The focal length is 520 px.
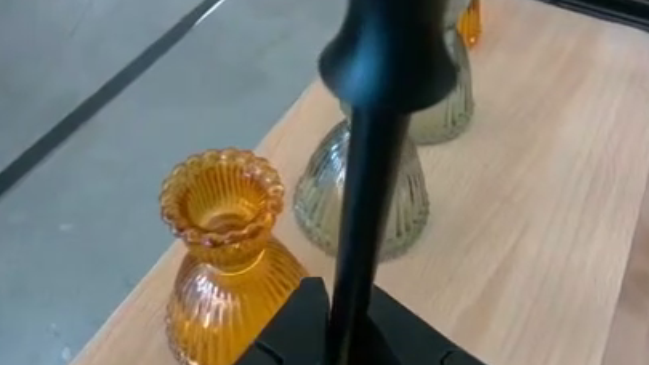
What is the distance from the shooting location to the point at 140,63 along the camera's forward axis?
1.819 m

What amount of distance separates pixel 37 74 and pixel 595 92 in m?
1.883

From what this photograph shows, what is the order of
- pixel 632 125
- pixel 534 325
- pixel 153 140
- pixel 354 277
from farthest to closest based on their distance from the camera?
pixel 153 140
pixel 632 125
pixel 534 325
pixel 354 277

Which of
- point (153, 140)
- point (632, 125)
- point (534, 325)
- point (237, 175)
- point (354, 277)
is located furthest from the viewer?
point (153, 140)

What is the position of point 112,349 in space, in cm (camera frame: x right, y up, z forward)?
(-9.4, -7.5, 22.1)

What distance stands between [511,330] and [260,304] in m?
0.123

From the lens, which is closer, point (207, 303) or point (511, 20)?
point (207, 303)

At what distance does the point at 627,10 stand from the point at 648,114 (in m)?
0.365

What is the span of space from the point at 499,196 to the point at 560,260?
0.046 meters

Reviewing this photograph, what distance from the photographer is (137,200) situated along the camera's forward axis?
146.2 cm

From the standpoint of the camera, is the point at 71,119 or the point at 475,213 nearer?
the point at 475,213

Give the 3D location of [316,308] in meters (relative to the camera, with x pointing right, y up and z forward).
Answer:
(-0.001, -0.022, 0.088)

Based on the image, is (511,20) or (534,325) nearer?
(534,325)

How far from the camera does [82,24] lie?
1.945m

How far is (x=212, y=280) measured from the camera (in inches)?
7.61

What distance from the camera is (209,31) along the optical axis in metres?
1.934

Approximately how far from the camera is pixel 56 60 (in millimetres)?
1821

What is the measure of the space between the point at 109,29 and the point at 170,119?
0.558m

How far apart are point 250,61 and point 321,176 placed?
1.664 meters

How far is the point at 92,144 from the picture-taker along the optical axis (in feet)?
5.200

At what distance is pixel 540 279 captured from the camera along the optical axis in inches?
10.24

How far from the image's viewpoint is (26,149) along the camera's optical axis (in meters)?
1.568

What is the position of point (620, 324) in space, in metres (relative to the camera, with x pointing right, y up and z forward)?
(0.224, -0.108, 0.400)
